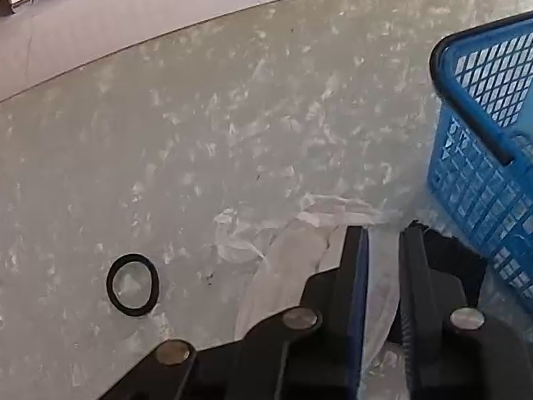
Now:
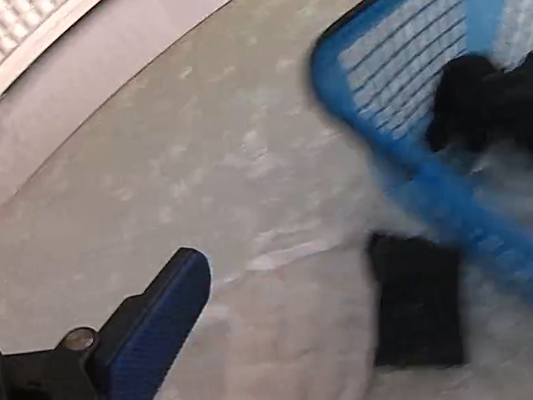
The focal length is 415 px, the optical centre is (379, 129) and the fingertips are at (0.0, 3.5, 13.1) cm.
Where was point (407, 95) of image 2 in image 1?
[495, 108]
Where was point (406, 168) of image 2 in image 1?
[502, 154]
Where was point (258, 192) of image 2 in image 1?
[312, 158]
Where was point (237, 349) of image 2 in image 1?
[258, 291]
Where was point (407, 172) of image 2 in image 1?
[503, 157]
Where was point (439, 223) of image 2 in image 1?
[473, 231]
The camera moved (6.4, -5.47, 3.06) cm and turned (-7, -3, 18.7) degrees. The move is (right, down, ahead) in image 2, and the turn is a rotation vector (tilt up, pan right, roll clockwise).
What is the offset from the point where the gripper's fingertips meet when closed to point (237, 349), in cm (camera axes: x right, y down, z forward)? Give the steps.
Same point in image 1: (258, 291)
Lens distortion: too large to triangulate
Depth ~ 25.8 cm
Right of the camera ~ -10.3 cm
Down from the camera ~ 15.9 cm
From the fingertips = (right, down, depth) - fingertips = (-10.3, 15.9, 25.8) - (0.0, 3.5, 13.1) = (-10.3, 12.4, 12.7) cm
Would closing now pinch that exact spot? no
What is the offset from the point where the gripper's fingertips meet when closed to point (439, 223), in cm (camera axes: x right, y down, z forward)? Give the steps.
Same point in image 1: (473, 231)
Lens distortion: small
Without the rotation = (473, 231) rotated by (7, 3, -18.7) degrees = (514, 142)
Disparity in y = 142 - 223 = -81 px
Pixels from centre = 142 - 129 = 13 px
Depth = (focal length * move down - pixels from centre * move ahead) / disparity = (415 * (-5.47) - 13 * 3.06) / (-81) = (-2270.05 - 39.78) / (-81) = -2309.83 / (-81) = 28.5 cm
Right of the camera ~ 4.2 cm
Down from the camera ~ 6.6 cm
From the fingertips = (right, down, depth) - fingertips = (4.2, 6.6, 28.5) - (0.0, 3.5, 13.1) = (4.2, 3.1, 15.4) cm
Would closing now pinch that exact spot? no
